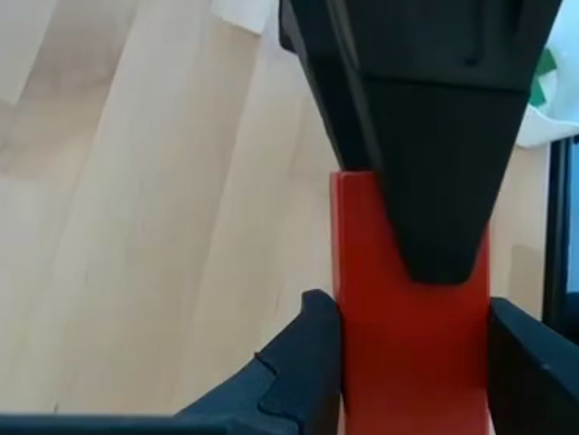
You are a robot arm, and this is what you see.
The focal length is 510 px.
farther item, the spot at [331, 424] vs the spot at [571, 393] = spot at [331, 424]
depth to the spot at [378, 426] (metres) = 0.095
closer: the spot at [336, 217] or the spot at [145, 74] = spot at [336, 217]
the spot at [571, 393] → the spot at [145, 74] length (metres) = 0.389
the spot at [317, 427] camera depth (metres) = 0.073
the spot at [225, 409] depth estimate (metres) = 0.062
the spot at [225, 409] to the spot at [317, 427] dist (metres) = 0.018
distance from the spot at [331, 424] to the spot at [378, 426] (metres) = 0.015
